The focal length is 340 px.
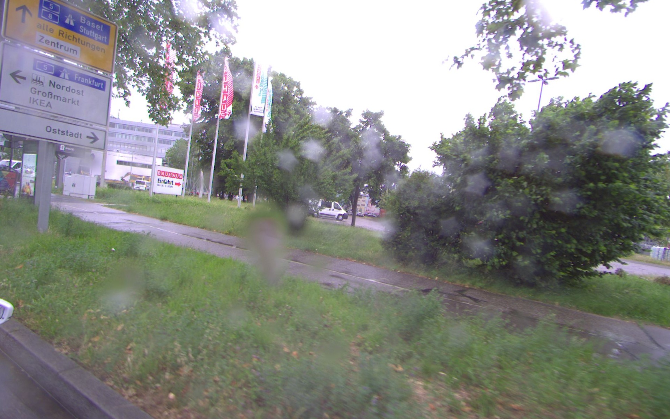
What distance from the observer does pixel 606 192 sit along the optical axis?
23.0 ft

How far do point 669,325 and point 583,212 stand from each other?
2.77m

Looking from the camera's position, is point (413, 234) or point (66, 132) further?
point (413, 234)

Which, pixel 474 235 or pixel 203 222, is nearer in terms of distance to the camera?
pixel 474 235

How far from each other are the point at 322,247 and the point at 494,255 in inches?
207

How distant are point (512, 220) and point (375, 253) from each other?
486 cm

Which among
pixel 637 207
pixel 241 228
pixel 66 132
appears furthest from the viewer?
pixel 241 228

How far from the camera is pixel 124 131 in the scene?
8.32 m

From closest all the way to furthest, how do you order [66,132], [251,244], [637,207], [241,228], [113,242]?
1. [113,242]
2. [66,132]
3. [637,207]
4. [251,244]
5. [241,228]

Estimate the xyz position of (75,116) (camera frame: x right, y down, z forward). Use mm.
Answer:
(-5832, -2195, 7704)

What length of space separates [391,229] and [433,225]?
1654 mm

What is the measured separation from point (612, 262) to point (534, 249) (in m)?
2.28

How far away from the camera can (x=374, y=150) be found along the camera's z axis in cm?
1939

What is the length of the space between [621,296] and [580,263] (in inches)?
41.8

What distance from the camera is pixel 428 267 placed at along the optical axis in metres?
10.1

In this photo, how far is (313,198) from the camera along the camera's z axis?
551 inches

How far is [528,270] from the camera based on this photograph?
795 cm

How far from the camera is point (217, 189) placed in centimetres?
5175

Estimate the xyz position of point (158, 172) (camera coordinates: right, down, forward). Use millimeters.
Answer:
(-13357, -3355, 25903)

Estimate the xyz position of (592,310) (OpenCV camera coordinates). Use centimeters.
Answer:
(546, 189, 735)

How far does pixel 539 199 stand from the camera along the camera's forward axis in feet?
25.5

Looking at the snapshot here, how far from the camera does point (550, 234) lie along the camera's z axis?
760cm
